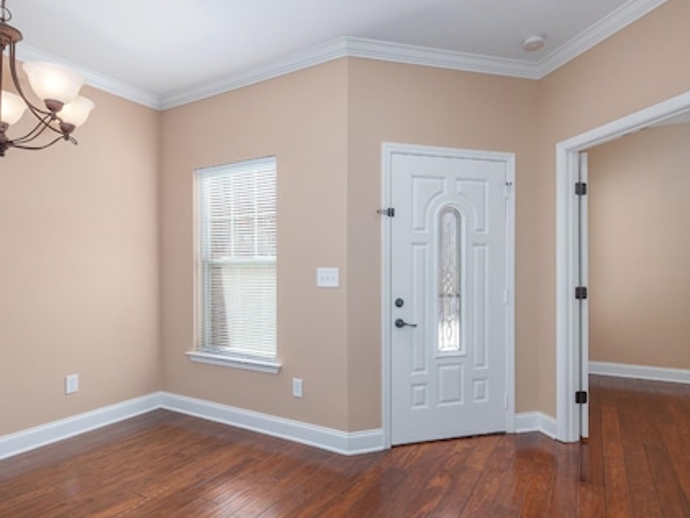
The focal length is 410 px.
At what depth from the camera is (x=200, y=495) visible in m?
2.32

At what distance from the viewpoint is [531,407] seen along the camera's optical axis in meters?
3.16

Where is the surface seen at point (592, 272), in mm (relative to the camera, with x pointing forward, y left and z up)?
(4885, -2972, -178)

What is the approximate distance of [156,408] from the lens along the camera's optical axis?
3.79 m

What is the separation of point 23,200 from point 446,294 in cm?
313

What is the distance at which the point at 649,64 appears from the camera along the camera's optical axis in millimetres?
2401

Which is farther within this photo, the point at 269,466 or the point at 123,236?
the point at 123,236

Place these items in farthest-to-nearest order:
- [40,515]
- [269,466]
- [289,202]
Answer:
1. [289,202]
2. [269,466]
3. [40,515]

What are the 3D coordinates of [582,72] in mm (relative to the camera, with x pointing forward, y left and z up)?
(2863, -1639, 1271)

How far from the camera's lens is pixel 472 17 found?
2638mm

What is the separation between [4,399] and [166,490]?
1.45 meters

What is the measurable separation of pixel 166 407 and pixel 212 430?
782mm

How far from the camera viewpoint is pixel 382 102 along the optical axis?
2.99 m

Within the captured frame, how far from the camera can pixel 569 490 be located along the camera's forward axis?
2.30 m

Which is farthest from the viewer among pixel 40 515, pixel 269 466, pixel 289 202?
pixel 289 202

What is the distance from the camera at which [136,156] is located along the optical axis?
375 centimetres

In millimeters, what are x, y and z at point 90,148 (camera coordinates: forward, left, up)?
(3397, 2044, 883)

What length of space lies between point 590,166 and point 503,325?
2.91m

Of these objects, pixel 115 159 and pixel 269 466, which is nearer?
pixel 269 466

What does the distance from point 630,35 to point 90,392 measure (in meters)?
4.58

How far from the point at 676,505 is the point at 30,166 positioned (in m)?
4.60

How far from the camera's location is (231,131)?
3.50 meters
